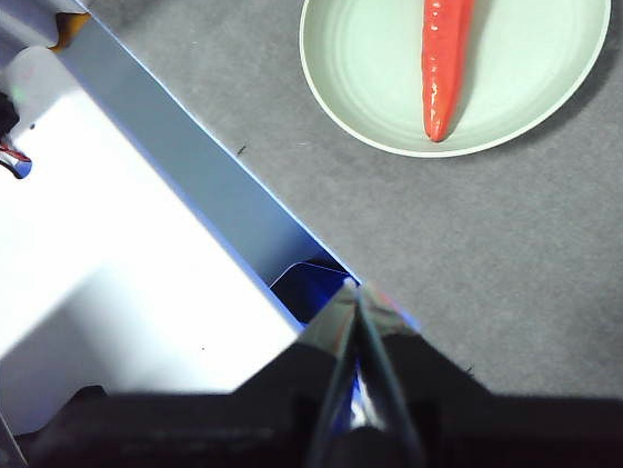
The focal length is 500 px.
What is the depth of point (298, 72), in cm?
37.1
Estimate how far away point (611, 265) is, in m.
0.284
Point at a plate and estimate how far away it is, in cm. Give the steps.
Position in the image: (543, 3)
Opposite edges: (300, 45), (601, 45)
Size in pixels = 601 - 300 = 301 px
Actual size ≈ 18.9 cm
Distance from the camera = focal length · actual size / size in pixels = 500 · 18.9 / 301 = 31.4 cm
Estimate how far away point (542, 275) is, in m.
0.293
